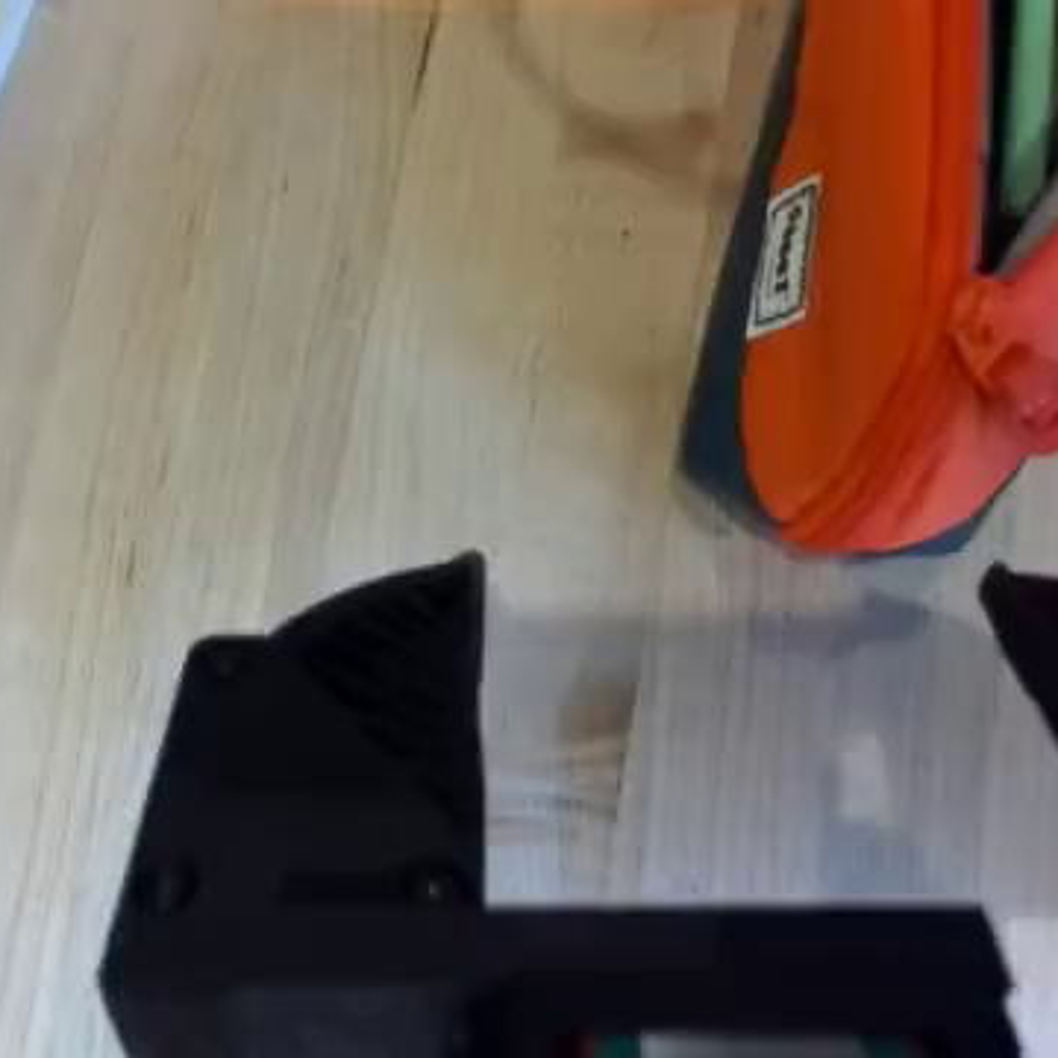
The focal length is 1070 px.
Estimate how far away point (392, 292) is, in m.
0.315
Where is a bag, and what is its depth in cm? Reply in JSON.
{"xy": [900, 354], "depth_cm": 22.0}
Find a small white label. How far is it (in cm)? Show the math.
Location: (783, 277)
Opposite edges: (776, 328), (798, 186)
Span in pixels = sqrt((798 - 776)^2 + (328 - 186)^2) = 144 px
True span ≈ 3.5 cm
Distance from the camera = focal length * true span / span in pixels = 1070 * 3.5 / 144 = 26.0 cm
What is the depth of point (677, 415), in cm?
30.0
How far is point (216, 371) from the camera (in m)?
0.316
